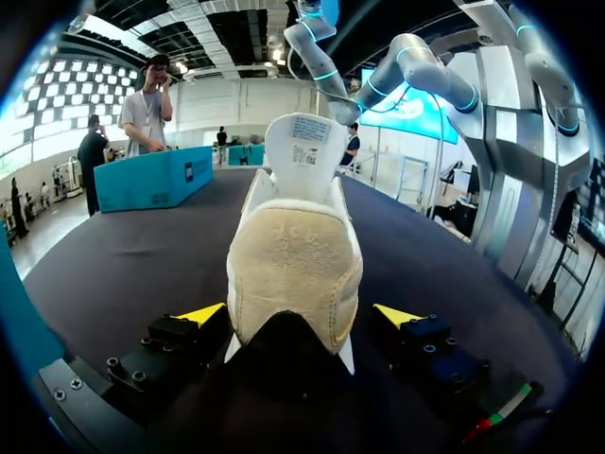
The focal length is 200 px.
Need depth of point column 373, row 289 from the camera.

0.207 meters

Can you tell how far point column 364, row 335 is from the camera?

0.149 meters

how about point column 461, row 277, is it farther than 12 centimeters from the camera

yes

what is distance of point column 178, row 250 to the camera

0.251 meters

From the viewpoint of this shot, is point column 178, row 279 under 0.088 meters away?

no

